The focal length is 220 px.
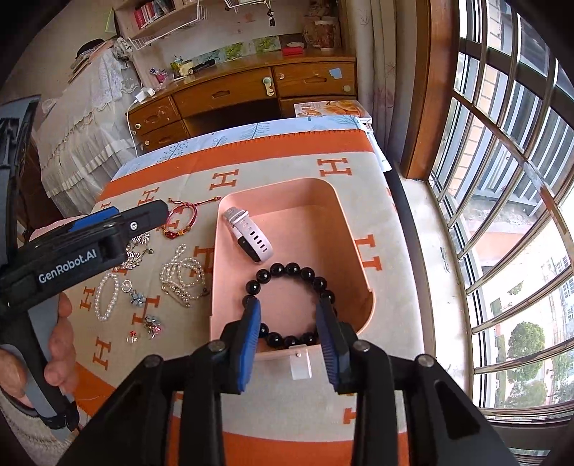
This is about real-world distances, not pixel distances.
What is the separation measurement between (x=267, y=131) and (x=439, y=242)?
0.606 metres

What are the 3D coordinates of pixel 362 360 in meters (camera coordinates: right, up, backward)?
(0.027, -0.041, -0.069)

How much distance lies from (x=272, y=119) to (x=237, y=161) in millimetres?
742

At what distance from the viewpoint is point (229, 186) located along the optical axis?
319 millimetres

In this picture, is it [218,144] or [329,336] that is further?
[218,144]

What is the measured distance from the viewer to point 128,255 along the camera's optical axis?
0.279 metres

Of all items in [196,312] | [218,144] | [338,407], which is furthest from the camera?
[218,144]

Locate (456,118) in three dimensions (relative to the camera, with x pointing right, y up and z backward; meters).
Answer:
(0.553, 0.423, -0.464)

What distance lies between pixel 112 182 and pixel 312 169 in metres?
0.547

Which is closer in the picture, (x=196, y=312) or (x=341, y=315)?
(x=341, y=315)

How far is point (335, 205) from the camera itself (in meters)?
0.219

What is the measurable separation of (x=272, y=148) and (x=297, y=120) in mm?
120

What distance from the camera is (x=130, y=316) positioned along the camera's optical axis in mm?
227

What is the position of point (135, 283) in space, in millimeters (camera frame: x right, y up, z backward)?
(-216, -51, -254)

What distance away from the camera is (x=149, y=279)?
253mm

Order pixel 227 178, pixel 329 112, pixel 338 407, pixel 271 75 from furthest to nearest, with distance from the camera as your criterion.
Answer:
1. pixel 271 75
2. pixel 329 112
3. pixel 227 178
4. pixel 338 407

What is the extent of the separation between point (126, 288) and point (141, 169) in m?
0.333

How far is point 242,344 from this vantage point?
0.261ft

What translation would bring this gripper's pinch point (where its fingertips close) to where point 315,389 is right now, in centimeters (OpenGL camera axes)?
(2.3, -8.8, -3.3)

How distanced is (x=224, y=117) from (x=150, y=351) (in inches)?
44.53

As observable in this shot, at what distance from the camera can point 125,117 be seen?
0.853m

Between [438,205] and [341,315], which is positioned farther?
[438,205]

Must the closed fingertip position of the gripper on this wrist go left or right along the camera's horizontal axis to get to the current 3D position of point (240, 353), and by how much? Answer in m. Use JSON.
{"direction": "left", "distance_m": 0.019}

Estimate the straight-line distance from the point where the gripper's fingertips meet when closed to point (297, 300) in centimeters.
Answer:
8.4

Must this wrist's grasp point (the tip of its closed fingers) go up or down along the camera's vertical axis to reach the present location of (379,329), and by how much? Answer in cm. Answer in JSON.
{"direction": "down", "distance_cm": 4.0}

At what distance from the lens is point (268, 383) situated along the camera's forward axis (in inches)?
6.74

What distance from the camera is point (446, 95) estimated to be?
1.370ft
